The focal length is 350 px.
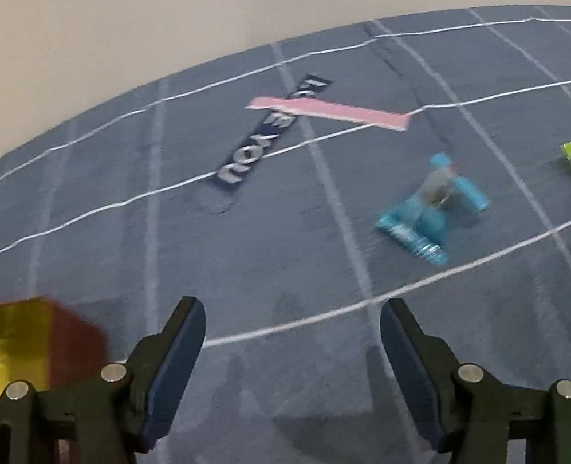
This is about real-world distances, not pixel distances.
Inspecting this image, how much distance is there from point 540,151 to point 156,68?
37.6 centimetres

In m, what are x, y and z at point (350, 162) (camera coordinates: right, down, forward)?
(0.043, -0.046, 0.228)

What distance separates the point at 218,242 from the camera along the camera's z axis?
21.6 centimetres

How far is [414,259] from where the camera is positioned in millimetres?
182

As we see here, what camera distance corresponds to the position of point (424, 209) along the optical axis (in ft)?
0.57

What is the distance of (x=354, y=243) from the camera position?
0.20 metres

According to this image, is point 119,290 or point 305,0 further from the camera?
point 305,0

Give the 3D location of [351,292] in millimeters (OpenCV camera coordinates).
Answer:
(35, 32, 181)

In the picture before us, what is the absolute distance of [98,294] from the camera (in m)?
0.21

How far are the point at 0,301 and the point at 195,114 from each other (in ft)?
0.81

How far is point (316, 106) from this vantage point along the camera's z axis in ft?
0.87

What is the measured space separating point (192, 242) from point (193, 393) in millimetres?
95

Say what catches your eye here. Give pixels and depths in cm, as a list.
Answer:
- blue snack [433,214]: 17.1 cm

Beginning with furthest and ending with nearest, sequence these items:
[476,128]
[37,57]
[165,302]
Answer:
[37,57]
[476,128]
[165,302]

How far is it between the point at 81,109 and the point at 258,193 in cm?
28.5

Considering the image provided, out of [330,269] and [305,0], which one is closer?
[330,269]

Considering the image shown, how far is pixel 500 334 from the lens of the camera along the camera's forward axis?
0.15m

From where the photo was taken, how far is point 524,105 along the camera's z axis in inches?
8.82
